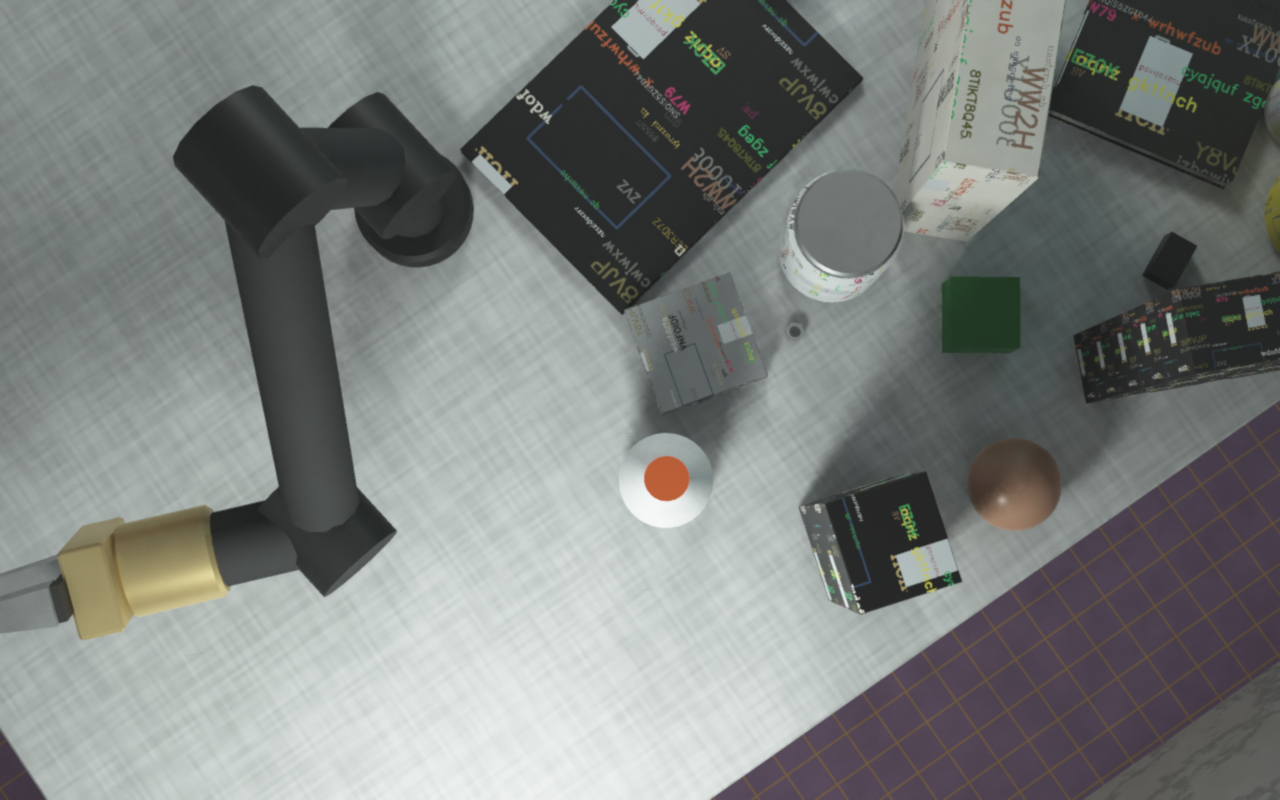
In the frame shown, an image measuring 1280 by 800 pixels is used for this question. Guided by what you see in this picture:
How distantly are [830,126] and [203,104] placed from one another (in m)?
0.467

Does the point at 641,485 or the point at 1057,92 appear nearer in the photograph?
the point at 641,485

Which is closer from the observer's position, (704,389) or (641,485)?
(641,485)

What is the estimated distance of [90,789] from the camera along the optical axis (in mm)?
1371

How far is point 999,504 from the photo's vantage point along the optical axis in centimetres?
132.2

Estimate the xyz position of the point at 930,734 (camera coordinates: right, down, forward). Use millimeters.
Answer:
(320, 369, 2078)

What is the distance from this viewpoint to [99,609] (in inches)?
46.76

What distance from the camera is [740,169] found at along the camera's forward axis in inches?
54.62

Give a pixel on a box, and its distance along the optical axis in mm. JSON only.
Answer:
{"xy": [880, 543], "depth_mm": 1168}

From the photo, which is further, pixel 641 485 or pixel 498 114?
pixel 498 114

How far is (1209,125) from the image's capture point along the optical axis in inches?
54.33

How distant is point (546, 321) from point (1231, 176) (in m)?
0.512

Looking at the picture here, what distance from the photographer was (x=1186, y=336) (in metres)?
1.111

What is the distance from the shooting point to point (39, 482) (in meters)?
1.386

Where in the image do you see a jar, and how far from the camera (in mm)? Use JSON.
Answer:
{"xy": [840, 235], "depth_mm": 1264}

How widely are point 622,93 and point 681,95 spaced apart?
44 millimetres

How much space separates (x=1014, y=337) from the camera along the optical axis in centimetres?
134.7

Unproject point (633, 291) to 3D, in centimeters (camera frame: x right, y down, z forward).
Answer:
(-0.5, -7.9, 138.2)

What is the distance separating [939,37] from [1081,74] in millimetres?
169
